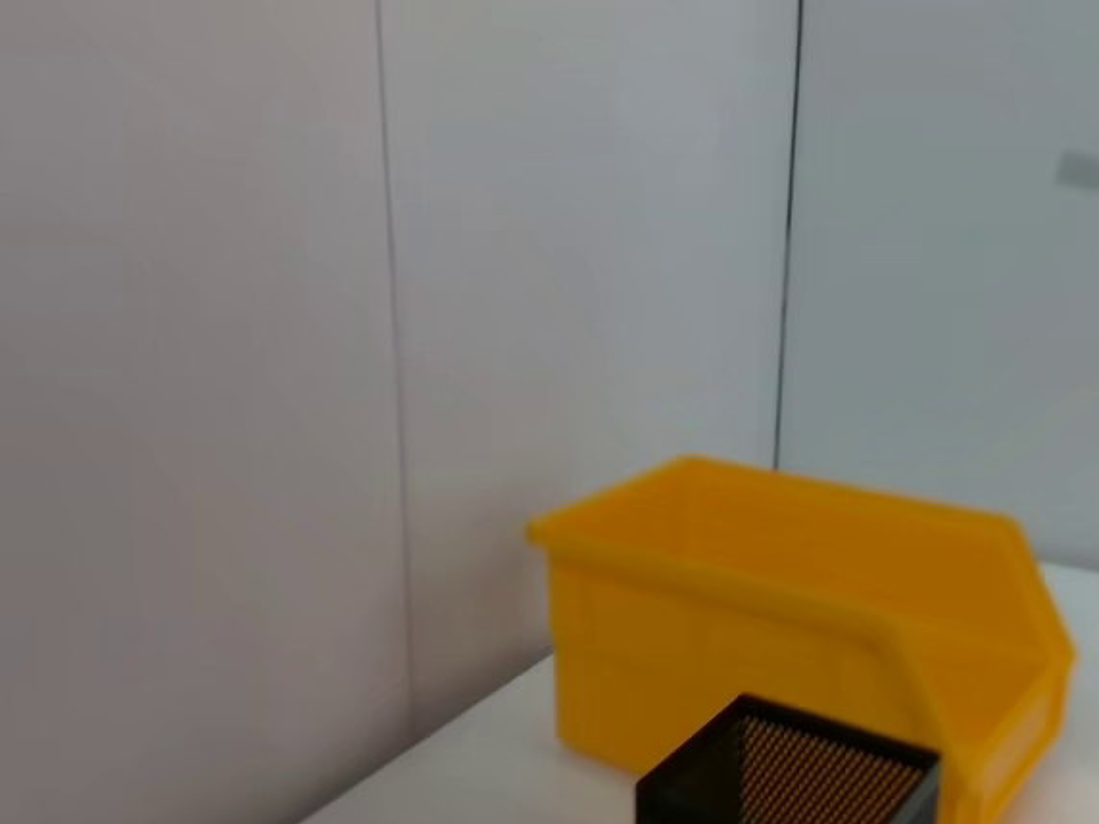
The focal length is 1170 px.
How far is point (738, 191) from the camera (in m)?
0.78
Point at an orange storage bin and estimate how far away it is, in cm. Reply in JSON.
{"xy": [711, 581], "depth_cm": 49.0}
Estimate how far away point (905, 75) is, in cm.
77.9
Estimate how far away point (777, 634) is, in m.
0.48
